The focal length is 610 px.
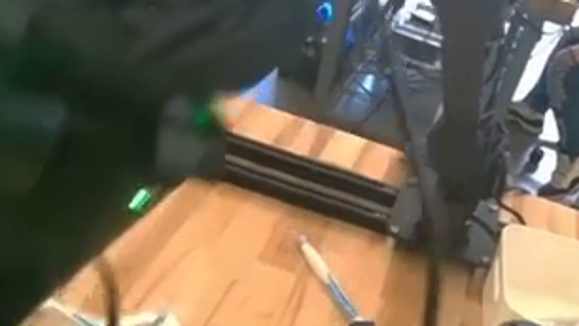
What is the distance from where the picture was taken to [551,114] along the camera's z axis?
8.013ft

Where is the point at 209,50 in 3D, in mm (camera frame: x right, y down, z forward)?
(-24, -35, 204)

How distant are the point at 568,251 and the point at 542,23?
134.0cm

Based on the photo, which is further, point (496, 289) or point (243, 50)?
point (496, 289)

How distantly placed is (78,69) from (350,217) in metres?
0.546

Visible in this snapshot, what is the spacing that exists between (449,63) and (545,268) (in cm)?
27.6

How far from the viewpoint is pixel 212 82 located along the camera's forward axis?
0.209 metres

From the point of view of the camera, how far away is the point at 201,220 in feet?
2.220

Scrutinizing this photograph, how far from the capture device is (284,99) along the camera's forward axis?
2562mm

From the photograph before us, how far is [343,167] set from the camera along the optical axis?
773 mm

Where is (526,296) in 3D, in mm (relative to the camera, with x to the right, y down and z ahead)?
(259, 145, 630)

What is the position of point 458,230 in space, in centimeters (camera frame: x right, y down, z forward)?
(18.9, 7.4, 66.2)

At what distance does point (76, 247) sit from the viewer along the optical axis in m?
0.214

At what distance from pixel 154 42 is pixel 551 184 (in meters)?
2.409

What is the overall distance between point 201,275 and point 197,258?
25 mm

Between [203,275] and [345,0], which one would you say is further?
[345,0]

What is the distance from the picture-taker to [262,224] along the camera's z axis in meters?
0.687

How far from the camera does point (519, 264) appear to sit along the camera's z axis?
2.036 feet

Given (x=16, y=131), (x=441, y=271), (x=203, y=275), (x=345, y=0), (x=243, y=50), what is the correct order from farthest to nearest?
(x=345, y=0)
(x=441, y=271)
(x=203, y=275)
(x=243, y=50)
(x=16, y=131)

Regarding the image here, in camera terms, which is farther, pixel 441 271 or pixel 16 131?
pixel 441 271

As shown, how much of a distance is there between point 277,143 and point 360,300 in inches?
11.18

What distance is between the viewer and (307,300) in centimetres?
59.9

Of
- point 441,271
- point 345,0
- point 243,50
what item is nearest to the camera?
point 243,50
